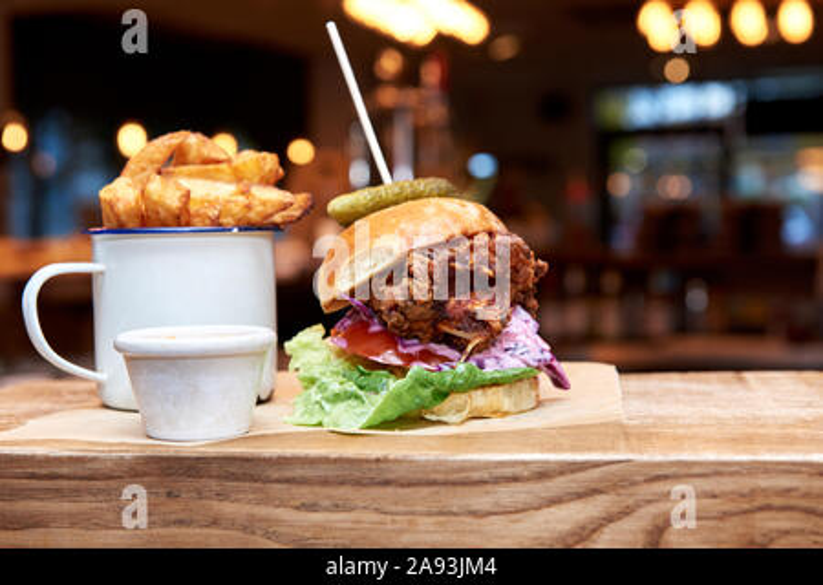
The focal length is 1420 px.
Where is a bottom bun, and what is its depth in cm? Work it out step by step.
Position in the image: (487, 403)
Edge pixels: (421, 415), (538, 392)
Span in the image = sqrt((538 - 421)**2 + (415 - 392)**2) = 119 px
Real span ~ 5.5 cm
Distance from the camera = focal length * real span / span in the image = 1420 * 5.5 / 119 = 65.6 cm
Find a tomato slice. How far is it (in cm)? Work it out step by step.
Position in the image: (384, 346)
Edge pixels: (331, 331), (452, 361)
Span in the image = sqrt((452 - 331)**2 + (361 - 331)**2) = 125 px
Real span ~ 5.8 cm
Distance from the camera = focal length * real span / span in the image = 1420 * 5.8 / 125 = 65.9 cm
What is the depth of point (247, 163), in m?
0.707
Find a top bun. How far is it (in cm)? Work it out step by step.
Position in the image: (395, 242)
Edge pixels: (317, 278), (481, 205)
Span in the image = sqrt((481 - 317)**2 + (278 - 205)**2) = 180 px
Real span ~ 8.2 cm
Distance from the camera = focal length * real span / span in the image = 1420 * 8.2 / 180 = 64.7 cm
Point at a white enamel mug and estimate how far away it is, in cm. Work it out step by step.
Position in the image: (165, 293)
Edge pixels: (26, 328), (273, 264)
Span in the image = sqrt((273 - 26)**2 + (328 - 264)**2) = 255 px
Real span ~ 12.3 cm
Distance from the camera = focal length * real span / span in the image = 1420 * 12.3 / 255 = 68.5 cm
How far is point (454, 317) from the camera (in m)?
0.643
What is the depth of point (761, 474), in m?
0.572
